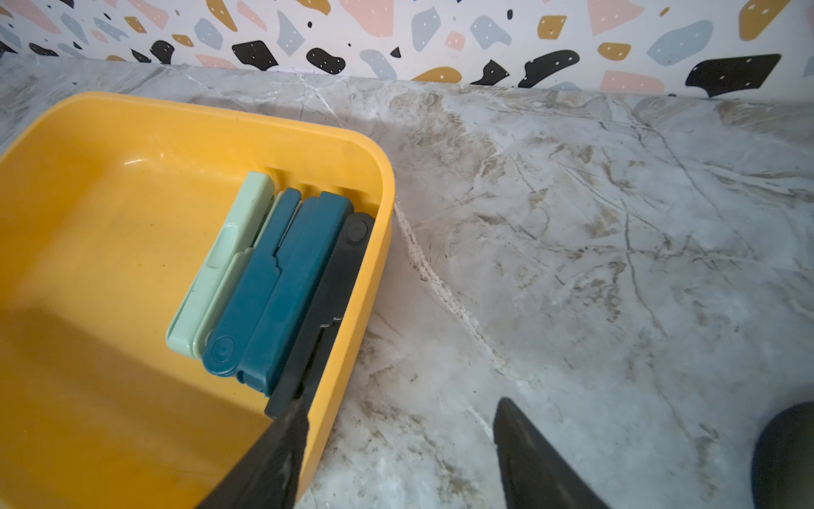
Give the horizontal offset in the image from the fingertips to the black pruning pliers at 334,284. In millimeters, please. No need to be exact.
Answer:
48 left
Tell me whether the yellow storage box at 110,220 is left or right of the end effector.
Answer:
left
Distance the end effector must still advance to draw level with the black pruning pliers at 334,284 in millimeters? No need to be exact.
Answer:
107
Approach-axis distance from fingertips to the yellow storage box at 110,220, please. In millimeters, please. No need to be exact.
Answer:
196
